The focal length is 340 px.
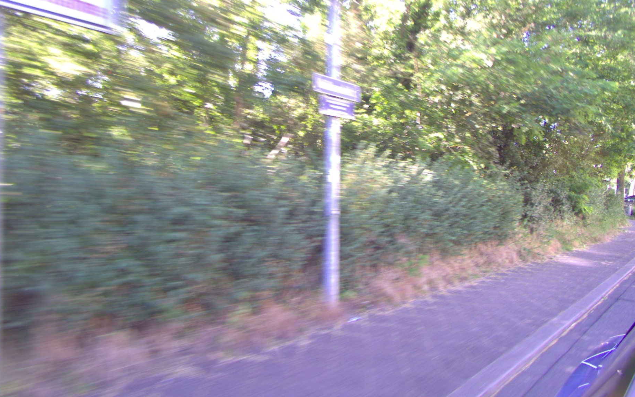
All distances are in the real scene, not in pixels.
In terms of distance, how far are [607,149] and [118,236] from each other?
18.4 meters

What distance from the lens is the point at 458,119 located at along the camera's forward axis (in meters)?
7.55

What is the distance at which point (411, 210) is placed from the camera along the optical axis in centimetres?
511

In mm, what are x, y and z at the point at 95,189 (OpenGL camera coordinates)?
(-1737, 71, -2685)

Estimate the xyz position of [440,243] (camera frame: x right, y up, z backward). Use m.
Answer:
(2.17, -0.77, -6.09)

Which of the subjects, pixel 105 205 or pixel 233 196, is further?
pixel 233 196

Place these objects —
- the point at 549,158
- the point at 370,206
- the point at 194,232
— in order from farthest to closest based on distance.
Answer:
the point at 549,158
the point at 370,206
the point at 194,232

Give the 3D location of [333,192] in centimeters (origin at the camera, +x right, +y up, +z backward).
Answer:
(19, 7, -407)

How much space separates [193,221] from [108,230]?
667 mm

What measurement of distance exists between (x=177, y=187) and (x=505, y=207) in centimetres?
682

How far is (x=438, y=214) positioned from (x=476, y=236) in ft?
3.58

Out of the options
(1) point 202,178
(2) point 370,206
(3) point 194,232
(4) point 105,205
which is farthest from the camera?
(2) point 370,206

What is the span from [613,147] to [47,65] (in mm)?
19509

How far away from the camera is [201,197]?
10.6 feet

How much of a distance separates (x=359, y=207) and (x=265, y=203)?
1460mm

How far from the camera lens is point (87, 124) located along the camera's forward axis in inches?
136

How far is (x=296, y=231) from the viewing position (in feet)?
14.0

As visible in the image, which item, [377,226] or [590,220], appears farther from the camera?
[590,220]

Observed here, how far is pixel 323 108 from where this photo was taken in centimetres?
389

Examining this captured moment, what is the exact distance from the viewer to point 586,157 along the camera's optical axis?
41.5 ft

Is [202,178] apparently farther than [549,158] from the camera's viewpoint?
No

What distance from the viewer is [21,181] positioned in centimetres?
238

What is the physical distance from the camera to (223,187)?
3569 millimetres
